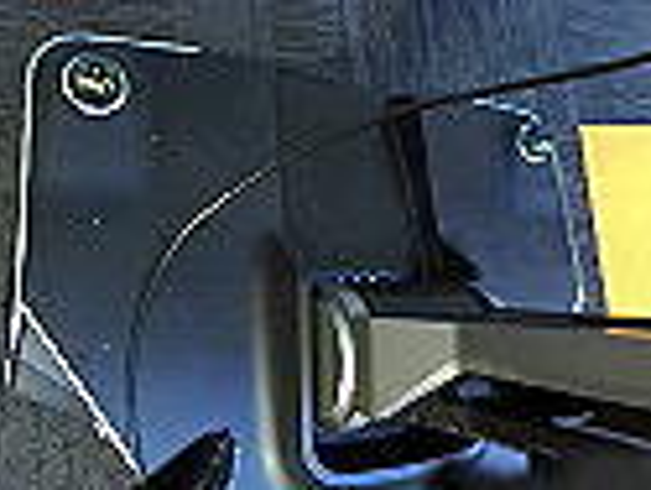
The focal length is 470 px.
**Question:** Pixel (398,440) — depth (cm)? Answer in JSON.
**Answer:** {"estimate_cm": 48.1}

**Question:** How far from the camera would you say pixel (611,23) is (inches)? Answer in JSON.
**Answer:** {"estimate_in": 46.7}

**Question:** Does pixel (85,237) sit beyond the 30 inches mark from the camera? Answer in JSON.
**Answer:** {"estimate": false}

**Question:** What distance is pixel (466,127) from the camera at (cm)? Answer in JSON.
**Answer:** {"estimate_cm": 60.9}

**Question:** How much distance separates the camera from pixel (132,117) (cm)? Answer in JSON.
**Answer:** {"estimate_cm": 40.9}

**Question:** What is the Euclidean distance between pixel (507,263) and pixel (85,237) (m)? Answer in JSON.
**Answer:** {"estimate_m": 0.472}

